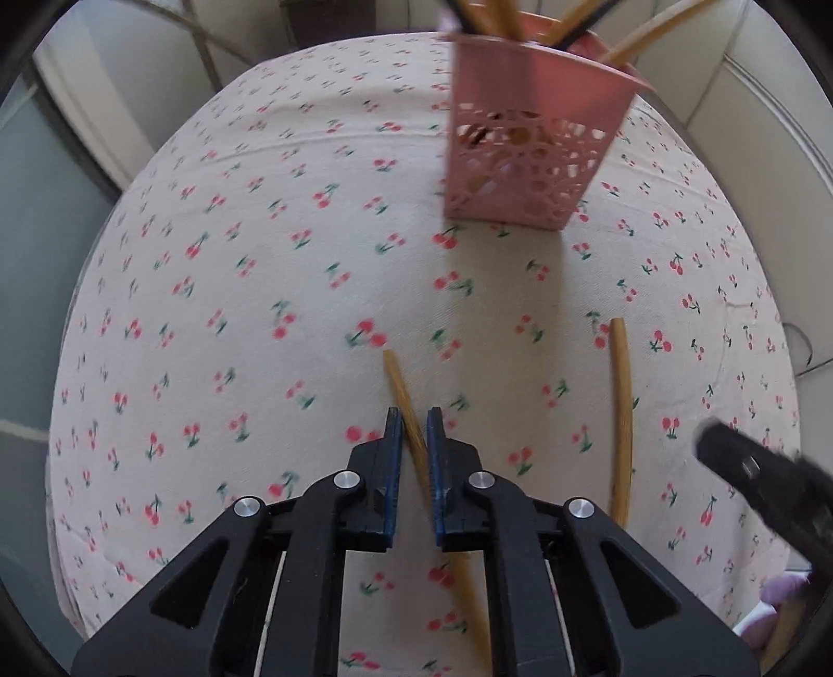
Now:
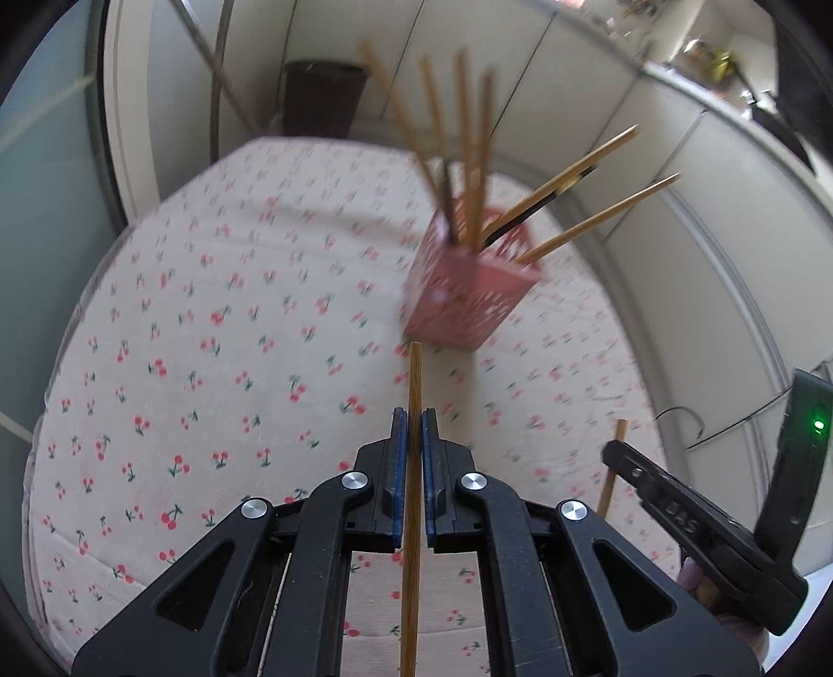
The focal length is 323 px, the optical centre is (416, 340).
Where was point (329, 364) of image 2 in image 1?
[330, 276]
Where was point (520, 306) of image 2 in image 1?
[612, 169]
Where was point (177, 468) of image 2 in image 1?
[153, 450]
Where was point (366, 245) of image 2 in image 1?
[384, 119]
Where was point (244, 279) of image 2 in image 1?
[226, 197]
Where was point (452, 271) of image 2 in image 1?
[485, 81]
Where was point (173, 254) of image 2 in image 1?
[156, 200]
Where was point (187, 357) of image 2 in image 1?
[159, 308]
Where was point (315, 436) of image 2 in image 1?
[310, 389]
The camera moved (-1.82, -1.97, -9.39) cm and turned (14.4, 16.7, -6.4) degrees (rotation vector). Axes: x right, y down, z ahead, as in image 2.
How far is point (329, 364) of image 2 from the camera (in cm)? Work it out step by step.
Same point in image 1: (330, 276)
Lens distortion: small
With the camera's turn undone = (330, 276) rotated by (-14.4, -16.7, 6.4) degrees = (225, 340)
Parallax in x = 225 − 329 = -104 px
Pixels from centre = 225 − 416 = -191 px
Depth = (focal length × move right − pixels from centre × move ahead) / parallax = (323 × (-1.82) − (-191) × (-9.39)) / (-104) = (-587.86 − 1793.49) / (-104) = -2381.35 / (-104) = 22.9 cm
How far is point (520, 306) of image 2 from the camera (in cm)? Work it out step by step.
Same point in image 1: (612, 169)
Lens distortion: too large to triangulate
Depth ≈ 33.1 cm
